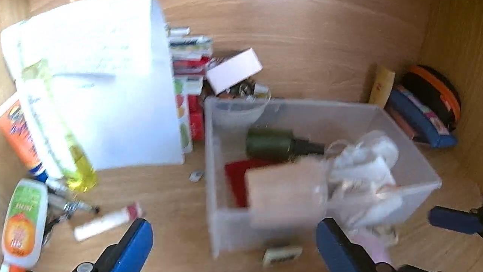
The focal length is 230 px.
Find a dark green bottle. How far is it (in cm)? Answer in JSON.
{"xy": [272, 144], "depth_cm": 25.8}
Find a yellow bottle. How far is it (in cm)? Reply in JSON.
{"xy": [74, 157], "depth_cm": 21.9}
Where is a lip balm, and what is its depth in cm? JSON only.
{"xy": [107, 222], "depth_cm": 20.9}
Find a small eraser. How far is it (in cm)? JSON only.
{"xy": [281, 256], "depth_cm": 18.7}
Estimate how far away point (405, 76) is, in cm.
38.7
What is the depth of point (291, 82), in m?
0.39
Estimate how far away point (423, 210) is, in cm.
23.7
